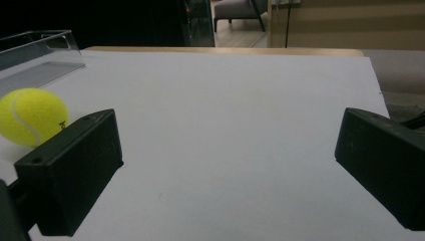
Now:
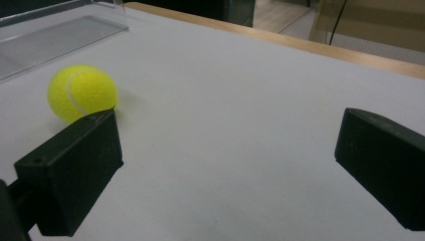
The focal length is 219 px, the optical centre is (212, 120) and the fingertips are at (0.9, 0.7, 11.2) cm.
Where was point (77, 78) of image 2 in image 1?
[21, 98]
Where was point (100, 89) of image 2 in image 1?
[46, 105]
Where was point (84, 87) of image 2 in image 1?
[29, 104]
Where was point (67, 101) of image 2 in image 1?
[12, 120]
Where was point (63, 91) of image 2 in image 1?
[7, 111]
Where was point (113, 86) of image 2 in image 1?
[61, 104]
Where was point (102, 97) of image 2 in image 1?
[49, 113]
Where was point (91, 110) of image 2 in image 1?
[38, 125]
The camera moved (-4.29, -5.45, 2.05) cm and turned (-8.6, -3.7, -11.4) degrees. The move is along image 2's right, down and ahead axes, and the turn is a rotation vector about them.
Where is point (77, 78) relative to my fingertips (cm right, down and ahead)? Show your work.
Match in image 1: (21, 98)
Lens distortion: small
Corrected for the turn = (21, 98) rotated by (8.6, 3.7, 11.4) degrees = (49, 30)
Shift in y = 30 - 78 = -48 px
Pixels from centre = 30 - 120 = -90 px
Depth = (focal length * move down - pixels from centre * move ahead) / shift = (219 * (-5.45) - (-90) * 2.05) / (-48) = (-1193.55 - (-184.5)) / (-48) = -1009.05 / (-48) = 21.0 cm
Right of the camera = (x - centre x) * depth / focal length = (77 - 212) * 21.0 / 219 = -12.9 cm
Down from the camera = (y - centre y) * depth / focal length = (78 - 120) * 21.0 / 219 = -4.0 cm
Offset = (right, down, depth) - fingertips = (-12.9, -4.0, 21.0) - (0.9, 0.7, 11.2) = (-13.8, -4.7, 9.8) cm
Would the fingertips close on that exact spot? no
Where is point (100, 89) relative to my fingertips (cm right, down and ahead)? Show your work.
Match in image 1: (46, 105)
Lens distortion: small
Corrected for the turn = (46, 105) rotated by (8.6, 3.7, 11.4) degrees = (72, 42)
Shift in y = 42 - 89 = -47 px
Pixels from centre = 42 - 120 = -78 px
Depth = (focal length * move down - pixels from centre * move ahead) / shift = (219 * (-5.45) - (-78) * 2.05) / (-47) = (-1193.55 - (-159.9)) / (-47) = -1033.65 / (-47) = 22.0 cm
Right of the camera = (x - centre x) * depth / focal length = (100 - 212) * 22.0 / 219 = -11.3 cm
Down from the camera = (y - centre y) * depth / focal length = (89 - 120) * 22.0 / 219 = -3.1 cm
Offset = (right, down, depth) - fingertips = (-11.3, -3.1, 22.0) - (0.9, 0.7, 11.2) = (-12.2, -3.8, 10.8) cm
Would the fingertips close on that exact spot? no
